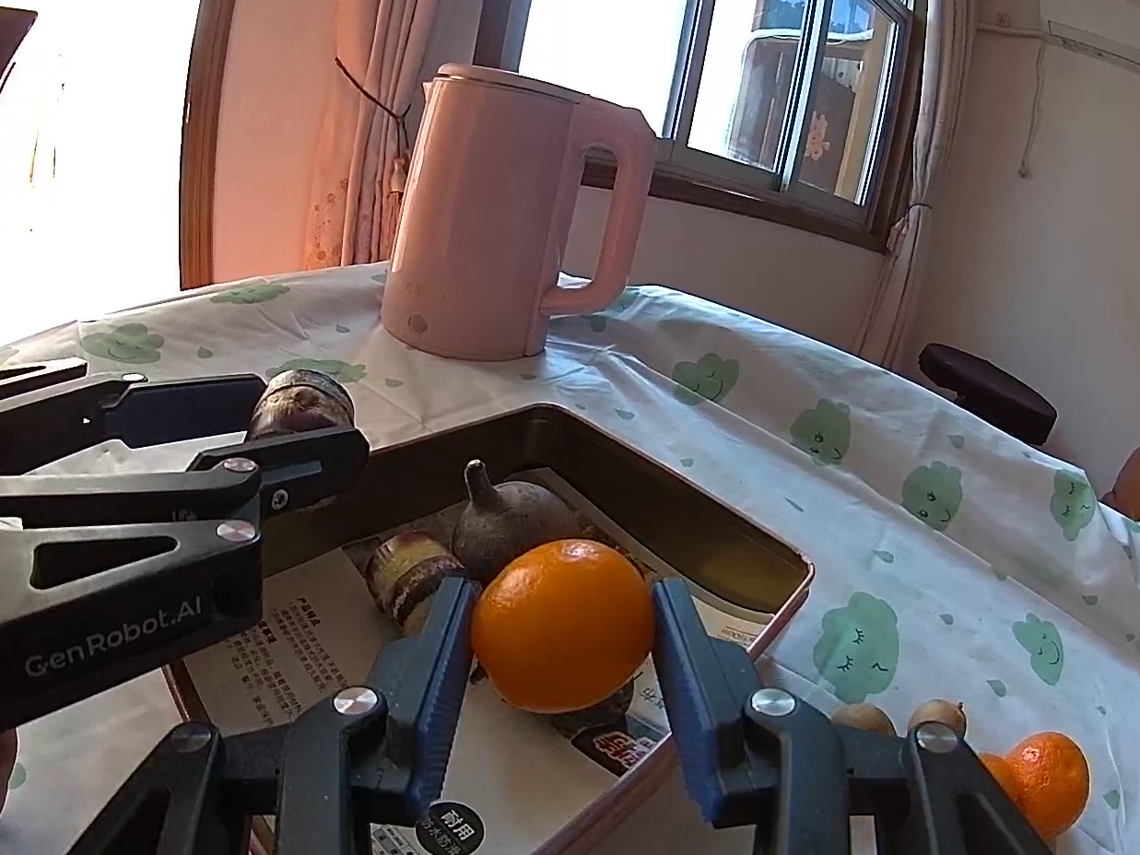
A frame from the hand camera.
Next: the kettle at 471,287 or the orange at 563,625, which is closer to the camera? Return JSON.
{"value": "orange"}
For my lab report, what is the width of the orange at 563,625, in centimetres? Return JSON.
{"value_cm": 3.6}
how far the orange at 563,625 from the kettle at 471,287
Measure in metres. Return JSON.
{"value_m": 0.329}
